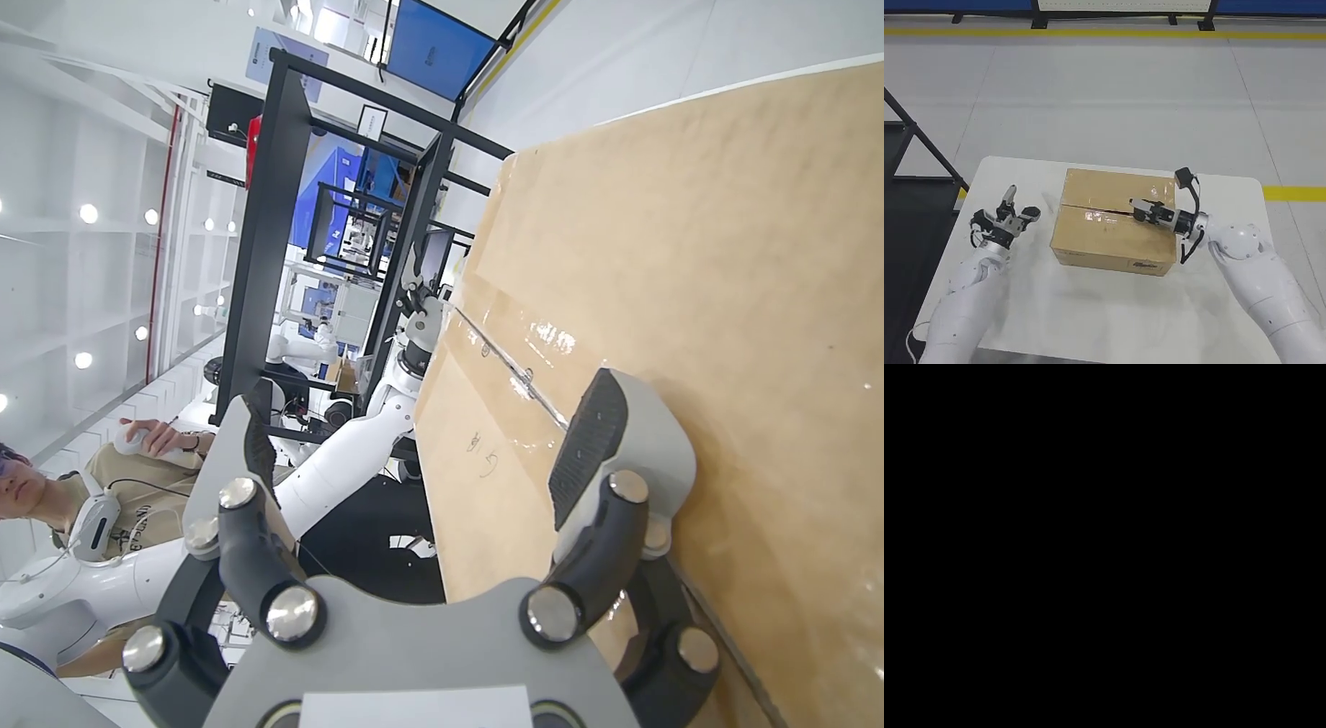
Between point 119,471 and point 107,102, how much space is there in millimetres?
4727

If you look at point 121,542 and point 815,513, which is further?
point 121,542

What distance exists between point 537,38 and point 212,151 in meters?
4.27

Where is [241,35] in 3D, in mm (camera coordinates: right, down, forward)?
(-1861, -3041, 2974)

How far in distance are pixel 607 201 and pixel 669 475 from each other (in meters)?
0.11

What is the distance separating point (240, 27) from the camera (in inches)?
116.40

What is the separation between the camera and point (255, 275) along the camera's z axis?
752mm

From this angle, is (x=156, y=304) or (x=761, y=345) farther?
(x=156, y=304)

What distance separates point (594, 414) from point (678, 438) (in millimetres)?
20

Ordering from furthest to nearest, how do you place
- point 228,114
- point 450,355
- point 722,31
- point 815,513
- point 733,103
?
point 228,114 → point 722,31 → point 450,355 → point 733,103 → point 815,513

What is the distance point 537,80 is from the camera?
2.19 meters

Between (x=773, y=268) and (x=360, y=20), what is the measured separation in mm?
5419

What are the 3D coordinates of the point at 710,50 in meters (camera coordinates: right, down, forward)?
(0.838, -0.978, 0.994)

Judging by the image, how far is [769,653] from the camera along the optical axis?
2.48 inches

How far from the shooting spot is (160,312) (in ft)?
15.77

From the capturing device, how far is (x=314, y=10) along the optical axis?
377.9 cm

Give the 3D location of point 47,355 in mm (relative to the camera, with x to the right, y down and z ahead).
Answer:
(-4092, -84, 3330)

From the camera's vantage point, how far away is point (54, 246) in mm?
3147

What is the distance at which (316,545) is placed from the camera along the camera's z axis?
2.658ft

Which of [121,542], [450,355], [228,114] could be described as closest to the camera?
[450,355]

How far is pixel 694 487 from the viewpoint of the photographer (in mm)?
86

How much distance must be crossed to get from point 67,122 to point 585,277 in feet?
16.65

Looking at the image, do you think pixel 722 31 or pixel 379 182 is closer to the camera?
pixel 722 31
